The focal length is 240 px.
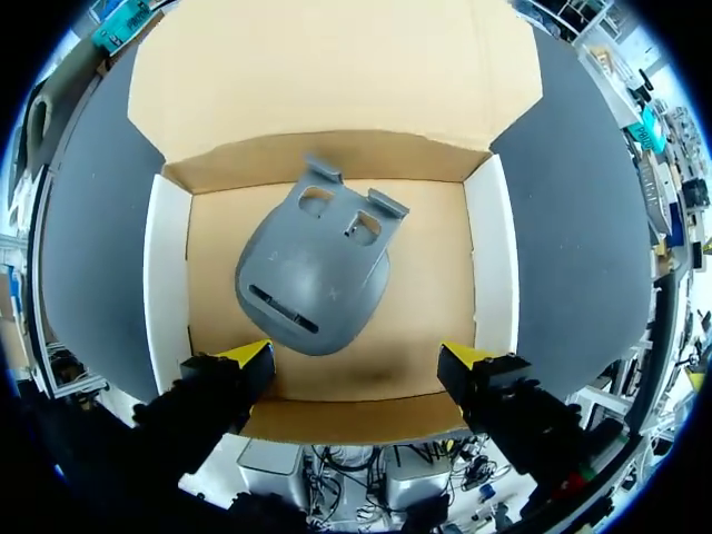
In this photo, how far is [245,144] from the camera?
0.098 m

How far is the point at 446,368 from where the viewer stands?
0.299ft

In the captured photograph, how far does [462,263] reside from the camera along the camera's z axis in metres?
0.131

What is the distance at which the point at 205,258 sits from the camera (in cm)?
12.6

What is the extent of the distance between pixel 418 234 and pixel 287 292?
0.079 meters

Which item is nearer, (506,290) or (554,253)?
(506,290)

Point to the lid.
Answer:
[335,67]

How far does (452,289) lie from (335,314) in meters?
0.070

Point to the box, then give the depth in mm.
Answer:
[168,279], 109 mm

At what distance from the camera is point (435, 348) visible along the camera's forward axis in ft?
0.417

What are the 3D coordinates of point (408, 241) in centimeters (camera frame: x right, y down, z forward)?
(2.9, -1.1, 13.1)

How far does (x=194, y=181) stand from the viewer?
11.7cm

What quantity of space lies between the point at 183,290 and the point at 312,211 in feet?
0.331

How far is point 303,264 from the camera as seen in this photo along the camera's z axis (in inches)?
4.23

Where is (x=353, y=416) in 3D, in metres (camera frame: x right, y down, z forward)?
(-0.003, 0.086, 0.109)

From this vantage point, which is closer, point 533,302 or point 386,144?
point 386,144

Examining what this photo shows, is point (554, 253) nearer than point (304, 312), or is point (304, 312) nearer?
point (304, 312)

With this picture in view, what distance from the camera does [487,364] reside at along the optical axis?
69 millimetres
